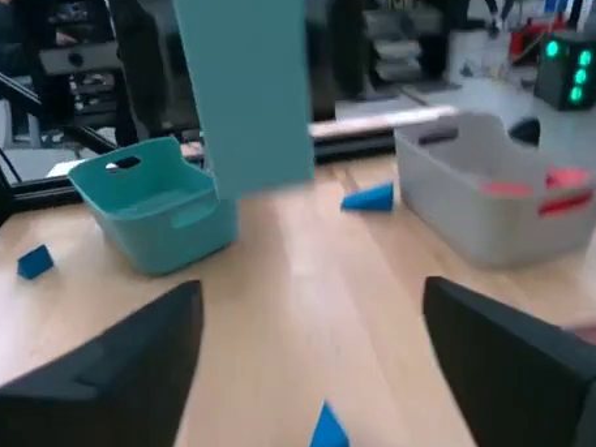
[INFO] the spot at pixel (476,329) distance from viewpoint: 8.5 centimetres.
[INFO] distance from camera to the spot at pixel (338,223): 48.7 centimetres.
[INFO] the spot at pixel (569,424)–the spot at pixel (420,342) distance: 27.5 centimetres.
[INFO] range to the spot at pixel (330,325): 35.0 centimetres.
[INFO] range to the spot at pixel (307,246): 45.1 centimetres.
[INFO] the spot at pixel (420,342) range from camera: 32.6 centimetres.
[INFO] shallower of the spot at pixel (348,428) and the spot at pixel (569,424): The spot at pixel (569,424).
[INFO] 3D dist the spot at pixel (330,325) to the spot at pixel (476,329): 27.3 centimetres.
